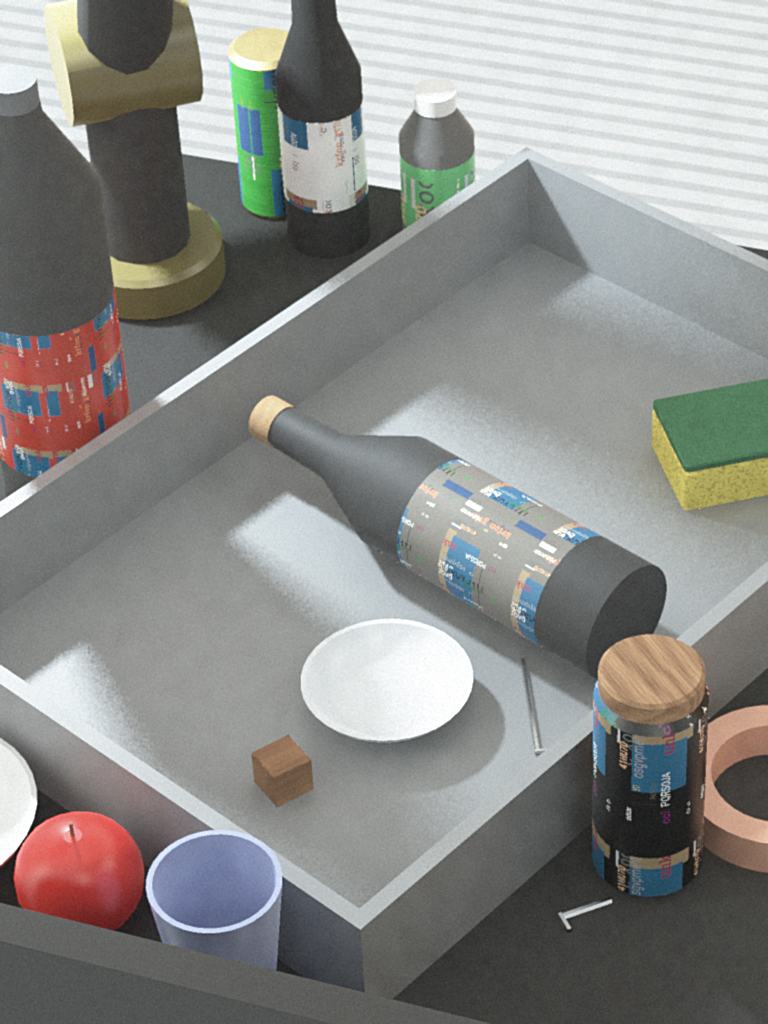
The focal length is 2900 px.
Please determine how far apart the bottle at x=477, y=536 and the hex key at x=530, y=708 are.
0.4 ft

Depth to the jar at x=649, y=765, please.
5.0 ft

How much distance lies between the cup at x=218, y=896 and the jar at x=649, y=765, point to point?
0.8 ft

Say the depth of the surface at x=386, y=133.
12.0 ft

